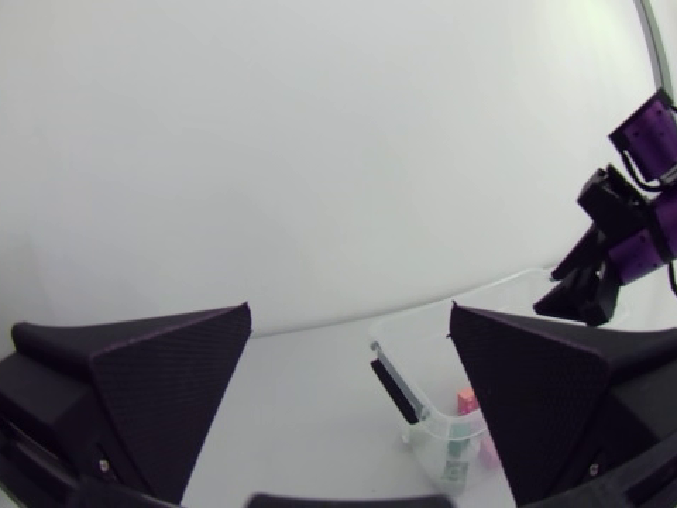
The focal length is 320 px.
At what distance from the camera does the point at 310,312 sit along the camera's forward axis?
0.73 m

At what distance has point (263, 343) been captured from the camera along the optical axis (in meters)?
0.69

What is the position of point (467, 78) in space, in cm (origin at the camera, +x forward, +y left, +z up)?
(62.4, -30.2, 40.8)

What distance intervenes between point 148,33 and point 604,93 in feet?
4.34

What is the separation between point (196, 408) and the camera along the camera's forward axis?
0.232 ft

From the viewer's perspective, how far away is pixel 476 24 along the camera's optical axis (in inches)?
22.98

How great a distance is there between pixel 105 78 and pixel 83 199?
11.59 inches

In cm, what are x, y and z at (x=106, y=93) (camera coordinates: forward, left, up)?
(52.7, 54.5, 35.6)

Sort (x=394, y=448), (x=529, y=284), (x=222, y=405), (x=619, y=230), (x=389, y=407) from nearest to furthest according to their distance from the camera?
(x=619, y=230) < (x=394, y=448) < (x=529, y=284) < (x=389, y=407) < (x=222, y=405)

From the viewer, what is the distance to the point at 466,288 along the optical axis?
77.5 cm

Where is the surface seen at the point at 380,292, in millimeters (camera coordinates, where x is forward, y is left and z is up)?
(743, -97, -92)

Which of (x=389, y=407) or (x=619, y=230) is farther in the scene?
(x=389, y=407)

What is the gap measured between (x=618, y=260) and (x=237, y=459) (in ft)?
1.67

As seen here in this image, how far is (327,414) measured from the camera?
45.5 centimetres

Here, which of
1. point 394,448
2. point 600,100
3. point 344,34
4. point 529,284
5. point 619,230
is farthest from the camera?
point 600,100

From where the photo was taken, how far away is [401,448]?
0.37 m

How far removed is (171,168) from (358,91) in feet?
1.43

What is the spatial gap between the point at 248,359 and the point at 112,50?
786 mm

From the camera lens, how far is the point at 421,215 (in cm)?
70.3

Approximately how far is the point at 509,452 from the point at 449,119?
0.71 m

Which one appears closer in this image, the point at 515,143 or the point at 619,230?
the point at 619,230

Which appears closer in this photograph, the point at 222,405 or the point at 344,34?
the point at 222,405

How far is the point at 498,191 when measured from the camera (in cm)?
71.3
